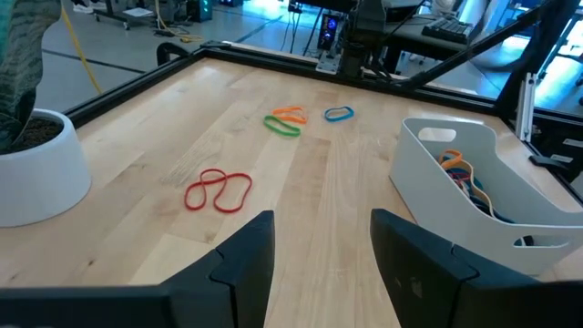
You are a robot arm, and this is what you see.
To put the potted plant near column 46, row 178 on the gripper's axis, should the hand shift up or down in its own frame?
Down.
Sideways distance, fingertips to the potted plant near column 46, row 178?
Left by 23.1 centimeters.
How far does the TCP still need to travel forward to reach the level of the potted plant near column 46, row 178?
14.3 centimeters.
